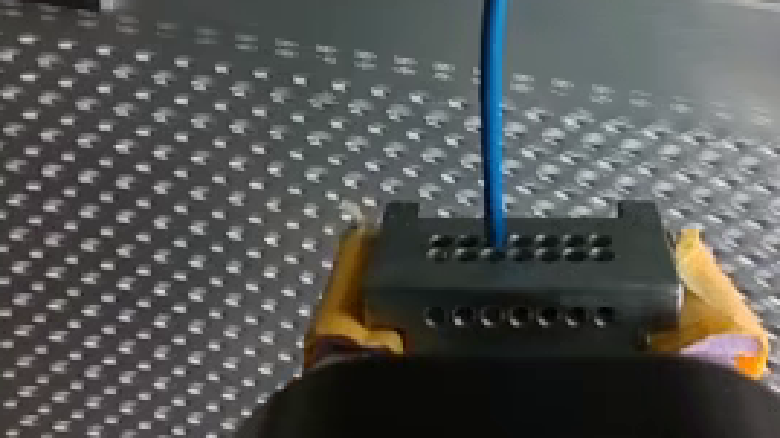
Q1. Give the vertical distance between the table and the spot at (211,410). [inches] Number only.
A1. 0.0

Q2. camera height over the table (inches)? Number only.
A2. 16.8

